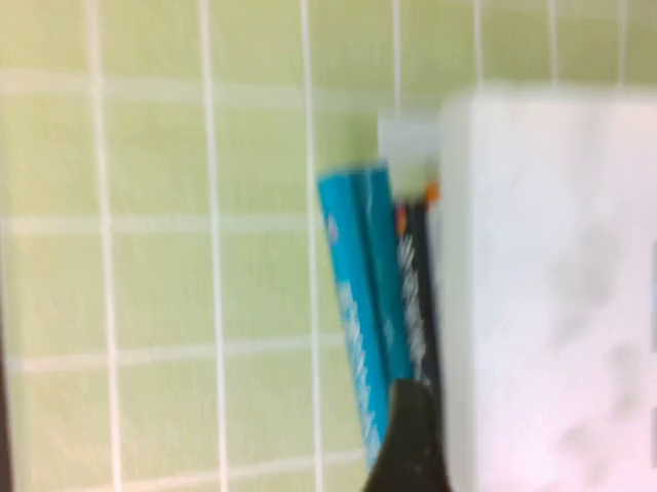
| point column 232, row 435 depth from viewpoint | 10.6 inches |
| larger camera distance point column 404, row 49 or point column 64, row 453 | Point column 404, row 49 |
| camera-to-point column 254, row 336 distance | 10.8 inches |
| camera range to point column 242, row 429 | 10.7 inches |
